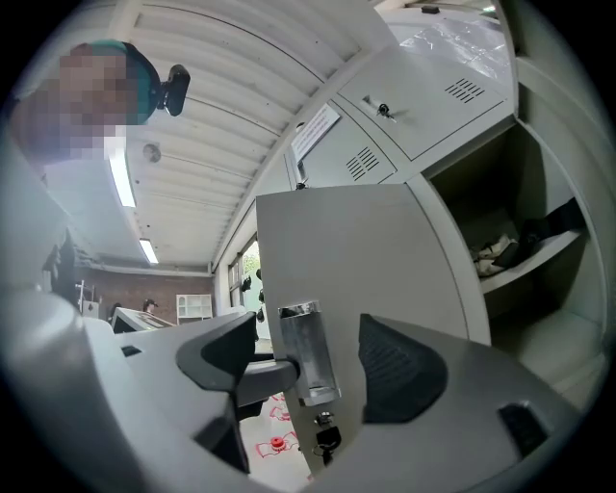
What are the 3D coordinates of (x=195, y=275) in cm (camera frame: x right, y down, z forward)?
(-346.3, 101.6, 377.4)

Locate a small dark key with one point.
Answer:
(327, 442)

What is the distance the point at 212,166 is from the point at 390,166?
202.6cm

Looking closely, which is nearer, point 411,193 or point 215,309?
point 411,193

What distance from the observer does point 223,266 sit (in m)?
3.70

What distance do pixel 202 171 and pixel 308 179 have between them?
1884 mm

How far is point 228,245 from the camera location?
2921 mm

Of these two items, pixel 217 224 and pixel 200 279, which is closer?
pixel 217 224

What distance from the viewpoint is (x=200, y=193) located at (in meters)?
1.80

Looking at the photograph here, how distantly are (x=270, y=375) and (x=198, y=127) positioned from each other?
76.10 inches

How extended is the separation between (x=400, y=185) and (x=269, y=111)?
161.4 cm

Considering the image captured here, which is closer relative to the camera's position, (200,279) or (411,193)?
(411,193)

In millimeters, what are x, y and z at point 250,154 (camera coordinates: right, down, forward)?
(-697, -1075, 1538)

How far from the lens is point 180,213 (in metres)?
1.98

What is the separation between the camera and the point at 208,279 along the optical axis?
400.6cm

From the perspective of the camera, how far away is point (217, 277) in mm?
3774

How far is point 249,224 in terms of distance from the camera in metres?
2.35

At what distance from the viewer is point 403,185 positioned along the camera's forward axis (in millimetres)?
221
